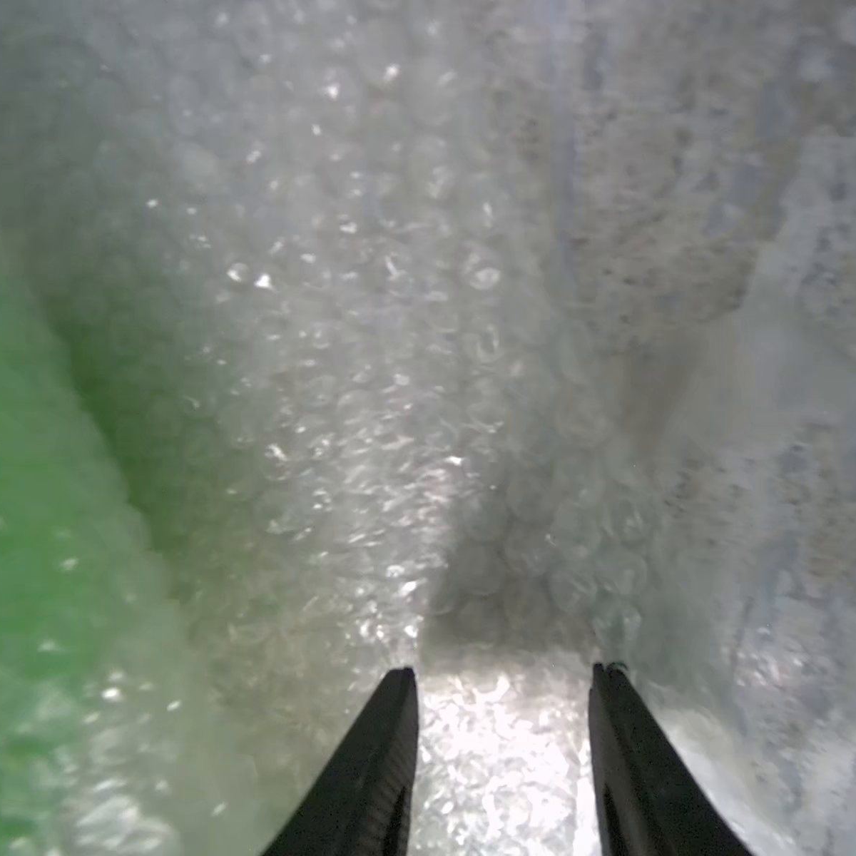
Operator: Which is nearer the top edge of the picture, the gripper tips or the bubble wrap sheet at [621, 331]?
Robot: The bubble wrap sheet at [621, 331] is nearer the top of the picture than the gripper tips.
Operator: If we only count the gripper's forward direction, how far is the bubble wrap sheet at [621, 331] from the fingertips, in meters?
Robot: Roughly 0.023 meters.
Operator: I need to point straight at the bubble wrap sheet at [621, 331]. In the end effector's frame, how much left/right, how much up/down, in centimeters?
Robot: The gripper should go 2.3 centimeters right and 6.3 centimeters up.
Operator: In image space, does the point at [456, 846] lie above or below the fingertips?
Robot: The point at [456, 846] appears below the fingertips in the picture.
